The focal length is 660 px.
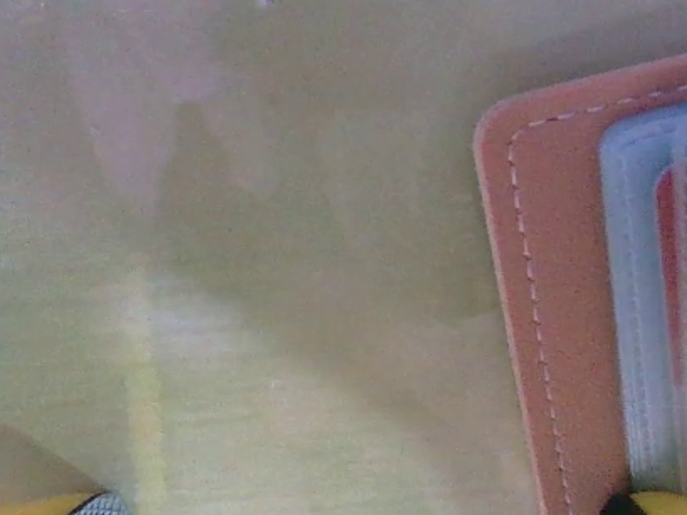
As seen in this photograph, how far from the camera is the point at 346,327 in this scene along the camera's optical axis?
0.081 metres

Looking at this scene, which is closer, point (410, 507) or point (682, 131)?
point (682, 131)

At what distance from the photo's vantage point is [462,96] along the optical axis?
2.83 inches

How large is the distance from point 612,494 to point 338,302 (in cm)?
4.5

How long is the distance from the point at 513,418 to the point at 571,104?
0.040 m

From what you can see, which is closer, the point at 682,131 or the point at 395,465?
the point at 682,131

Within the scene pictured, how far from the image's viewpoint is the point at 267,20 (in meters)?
0.069

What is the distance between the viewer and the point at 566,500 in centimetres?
8.7

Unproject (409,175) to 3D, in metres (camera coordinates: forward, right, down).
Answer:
(0.075, 0.007, -0.009)

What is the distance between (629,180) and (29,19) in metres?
0.064

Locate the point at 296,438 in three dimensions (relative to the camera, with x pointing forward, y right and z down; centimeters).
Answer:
(8.6, -0.6, 2.4)

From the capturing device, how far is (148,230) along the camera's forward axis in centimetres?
7.6

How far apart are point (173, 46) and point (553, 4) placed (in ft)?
0.131

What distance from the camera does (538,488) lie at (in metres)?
0.088

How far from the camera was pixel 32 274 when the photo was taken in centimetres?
7.8

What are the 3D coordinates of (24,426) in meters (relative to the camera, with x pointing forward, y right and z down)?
(0.085, -0.041, 0.022)

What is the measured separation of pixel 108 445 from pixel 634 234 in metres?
0.069

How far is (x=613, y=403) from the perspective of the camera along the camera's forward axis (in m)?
0.079

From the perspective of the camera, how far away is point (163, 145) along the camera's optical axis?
0.073 m
